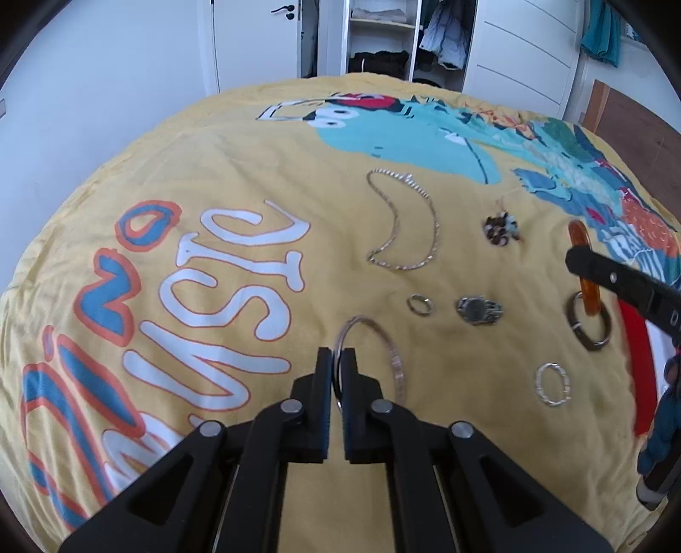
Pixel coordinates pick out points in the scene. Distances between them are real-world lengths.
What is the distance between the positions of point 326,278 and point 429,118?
51.9 cm

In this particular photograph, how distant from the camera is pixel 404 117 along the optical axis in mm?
468

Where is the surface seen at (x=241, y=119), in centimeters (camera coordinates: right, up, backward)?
(-19.9, 35.1, -43.9)

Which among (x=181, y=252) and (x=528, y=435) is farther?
(x=181, y=252)

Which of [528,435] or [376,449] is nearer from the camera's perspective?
[376,449]

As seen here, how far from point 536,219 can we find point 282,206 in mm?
333

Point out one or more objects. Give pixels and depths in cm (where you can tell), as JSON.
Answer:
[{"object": "chain necklace", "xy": [430, 226]}, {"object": "thin metal hoop bangle", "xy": [394, 353]}, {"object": "yellow bedcover", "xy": [264, 162], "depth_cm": 30.4}, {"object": "twisted silver bangle", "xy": [552, 385]}, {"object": "small ring", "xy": [420, 305]}, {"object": "amber bangle", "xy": [579, 234]}]

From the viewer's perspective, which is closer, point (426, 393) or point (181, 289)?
point (426, 393)

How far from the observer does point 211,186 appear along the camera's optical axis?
10.57 inches

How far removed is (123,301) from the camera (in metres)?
0.168

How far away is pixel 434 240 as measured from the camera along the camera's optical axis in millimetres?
237

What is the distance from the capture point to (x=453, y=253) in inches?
9.01

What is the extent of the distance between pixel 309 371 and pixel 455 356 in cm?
10.3

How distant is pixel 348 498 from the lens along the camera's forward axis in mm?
108

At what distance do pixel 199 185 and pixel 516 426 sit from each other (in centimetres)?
39.6

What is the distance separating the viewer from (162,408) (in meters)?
0.123

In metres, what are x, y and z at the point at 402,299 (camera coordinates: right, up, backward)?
(0.050, -0.010, -0.197)

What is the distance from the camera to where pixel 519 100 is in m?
0.922
